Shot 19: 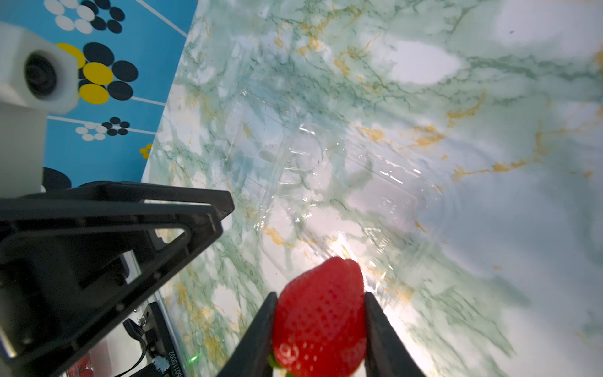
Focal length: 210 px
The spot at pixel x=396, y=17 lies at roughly 5.3 in from the camera.
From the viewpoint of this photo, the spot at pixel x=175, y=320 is 11.7 in away.
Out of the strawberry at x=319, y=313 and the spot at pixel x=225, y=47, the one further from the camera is the spot at pixel x=225, y=47.
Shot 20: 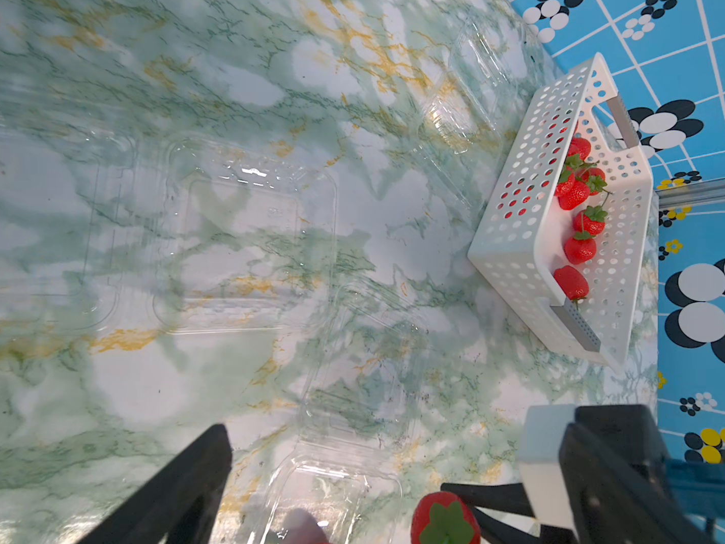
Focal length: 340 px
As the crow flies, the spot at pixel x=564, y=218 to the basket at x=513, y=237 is 8.5 in.
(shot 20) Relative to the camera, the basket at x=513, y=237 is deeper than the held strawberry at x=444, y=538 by 4.5 in.
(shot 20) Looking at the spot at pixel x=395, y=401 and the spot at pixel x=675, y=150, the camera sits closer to the spot at pixel x=395, y=401.
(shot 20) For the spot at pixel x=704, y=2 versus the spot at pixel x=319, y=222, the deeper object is the spot at pixel x=704, y=2.
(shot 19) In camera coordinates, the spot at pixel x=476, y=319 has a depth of 4.4 in.
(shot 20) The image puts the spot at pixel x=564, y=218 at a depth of 18.0 in.
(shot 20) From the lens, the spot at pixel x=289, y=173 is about 9.8 in away.
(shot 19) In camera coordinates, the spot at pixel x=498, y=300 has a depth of 4.2 in.
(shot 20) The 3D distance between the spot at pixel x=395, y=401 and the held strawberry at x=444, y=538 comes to 4.4 in.
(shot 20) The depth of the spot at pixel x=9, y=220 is 6.9 in.
